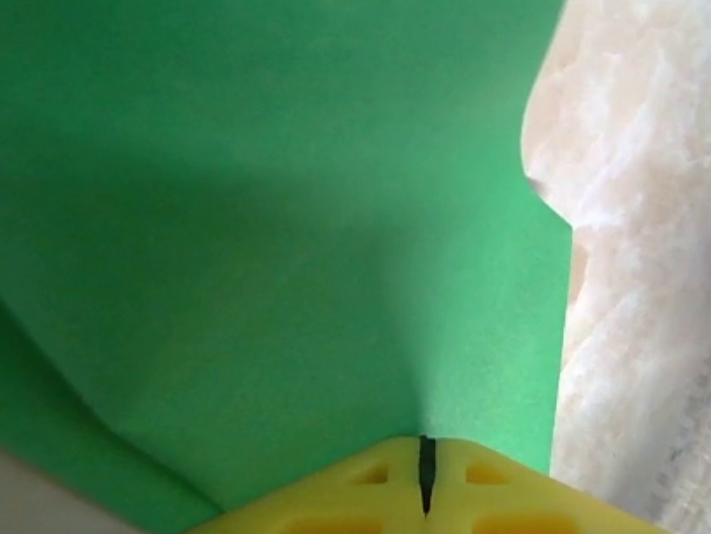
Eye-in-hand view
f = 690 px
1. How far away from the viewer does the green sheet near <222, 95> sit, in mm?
Around 54 millimetres.
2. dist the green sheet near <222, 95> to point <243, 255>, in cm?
Around 1.4 centimetres.
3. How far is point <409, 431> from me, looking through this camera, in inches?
Around 3.6 inches.
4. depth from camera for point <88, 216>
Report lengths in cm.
Around 5.0 centimetres.
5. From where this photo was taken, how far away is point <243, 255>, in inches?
Around 2.4 inches.
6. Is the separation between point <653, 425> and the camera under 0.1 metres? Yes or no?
No.
